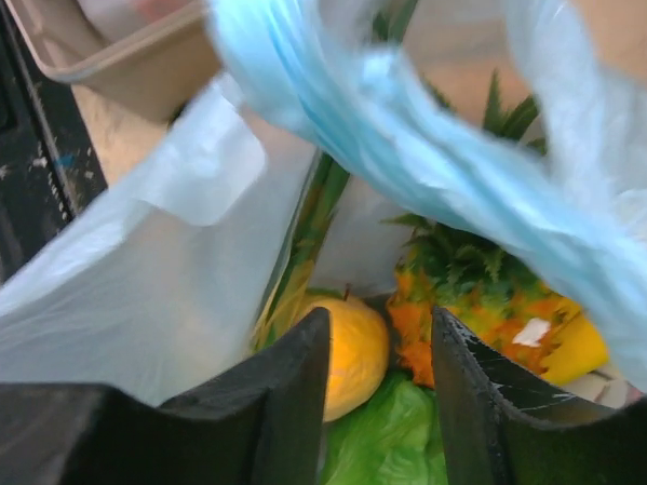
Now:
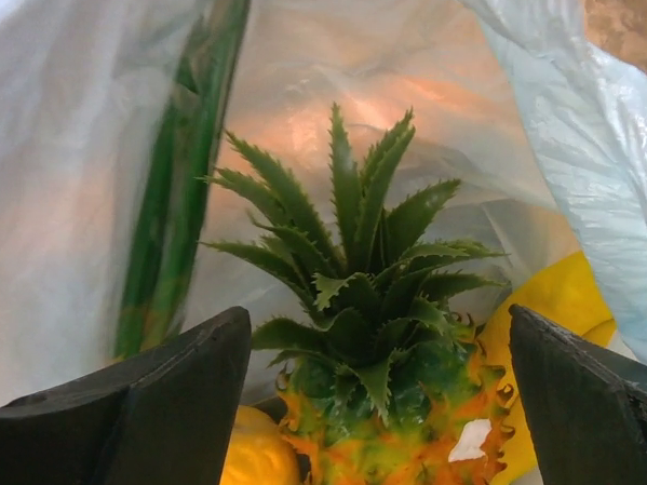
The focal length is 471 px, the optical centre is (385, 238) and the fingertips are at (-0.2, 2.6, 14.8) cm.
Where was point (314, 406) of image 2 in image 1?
[427, 282]
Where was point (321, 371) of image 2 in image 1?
[435, 260]
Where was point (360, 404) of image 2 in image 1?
[466, 281]
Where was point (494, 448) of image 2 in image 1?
[548, 344]
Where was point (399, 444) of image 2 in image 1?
[485, 316]
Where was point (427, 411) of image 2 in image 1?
[510, 297]
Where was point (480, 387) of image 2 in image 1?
[547, 295]
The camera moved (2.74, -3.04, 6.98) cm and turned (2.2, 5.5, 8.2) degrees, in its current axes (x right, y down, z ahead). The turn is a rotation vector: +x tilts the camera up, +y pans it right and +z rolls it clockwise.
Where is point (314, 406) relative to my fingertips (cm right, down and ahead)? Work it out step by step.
In image 1: (427, 282)
Lens distortion: small
Corrected for the turn = (427, 282) rotated by (-2.2, -5.5, -8.2) degrees = (389, 297)
Disparity in y = 297 - 406 = -109 px
Pixels from centre = 297 - 238 = 59 px
Depth = (focal length * move down - pixels from centre * move ahead) / disparity = (471 * (-3.04) - 59 * 6.98) / (-109) = (-1431.84 - 411.82) / (-109) = -1843.66 / (-109) = 16.9 cm
Right of the camera = (x - centre x) * depth / focal length = (314 - 385) * 16.9 / 471 = -2.5 cm
Down from the camera = (y - centre y) * depth / focal length = (406 - 238) * 16.9 / 471 = 6.0 cm
From the fingertips = (right, down, depth) - fingertips = (-2.5, 6.0, 16.9) - (-0.2, 2.6, 14.8) = (-2.3, 3.4, 2.1) cm
Between the fingers? no
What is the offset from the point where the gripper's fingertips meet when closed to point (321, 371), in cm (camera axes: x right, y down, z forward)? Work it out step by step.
In image 1: (435, 260)
Lens distortion: small
Corrected for the turn = (435, 260) rotated by (-2.2, -5.5, -8.2) degrees = (394, 274)
Disparity in y = 274 - 371 = -97 px
Pixels from centre = 274 - 238 = 36 px
Depth = (focal length * move down - pixels from centre * move ahead) / disparity = (471 * (-3.04) - 36 * 6.98) / (-97) = (-1431.84 - 251.28) / (-97) = -1683.12 / (-97) = 17.4 cm
Right of the camera = (x - centre x) * depth / focal length = (321 - 385) * 17.4 / 471 = -2.4 cm
Down from the camera = (y - centre y) * depth / focal length = (371 - 238) * 17.4 / 471 = 4.9 cm
From the fingertips = (right, down, depth) - fingertips = (-2.4, 4.9, 17.4) - (-0.2, 2.6, 14.8) = (-2.2, 2.3, 2.6) cm
Between the fingers? no
